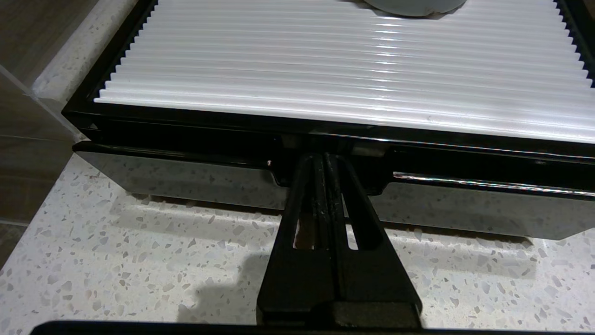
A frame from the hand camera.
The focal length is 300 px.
> Can you estimate how far the spot at pixel 66,264 is from the box at 335,60?
6.6 in.
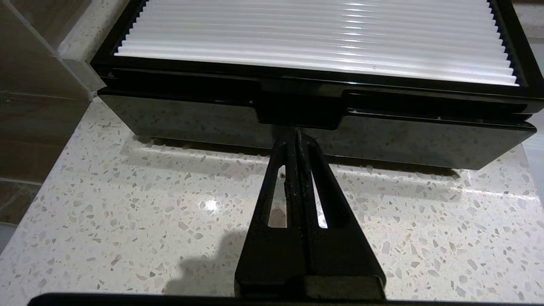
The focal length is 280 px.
> Can you estimate how far the spot at pixel 49,201 is from the counter at 127,204?
2.1 in.
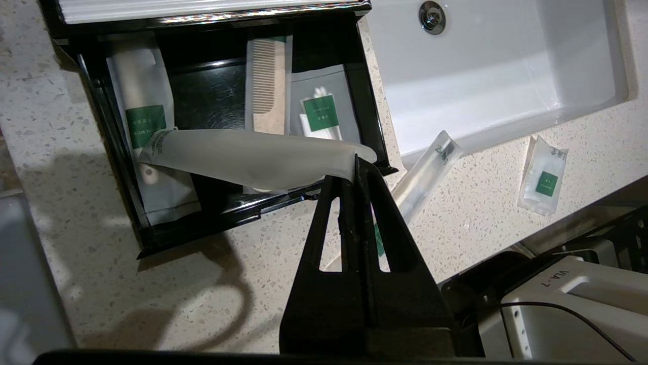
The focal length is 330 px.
> Can you estimate how far the small pack at 321,112 is from the comb at 266,84?
2.1 in.
